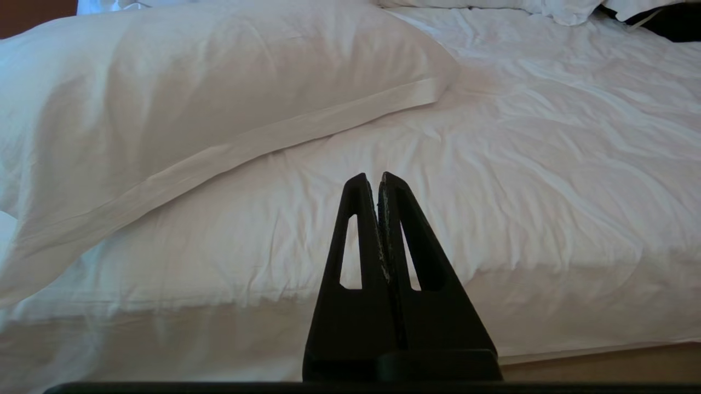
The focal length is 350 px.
Going straight from the rumpled duvet @ (x=492, y=180) to the spot at pixel (x=455, y=138) covers 11.9 centimeters.
Measured from the camera, the rumpled duvet @ (x=492, y=180) is 54.0 centimeters away.
The spot at pixel (x=192, y=232) lies at roughly 45.6 centimeters from the camera.
As the crow flies, the spot at pixel (x=586, y=165) to the spot at pixel (x=46, y=158) is 74.2 centimeters.
The distance between the lens and the spot at pixel (x=191, y=323) is 42.7 centimeters.
The depth of the spot at pixel (x=76, y=124) is 38.5 centimeters.
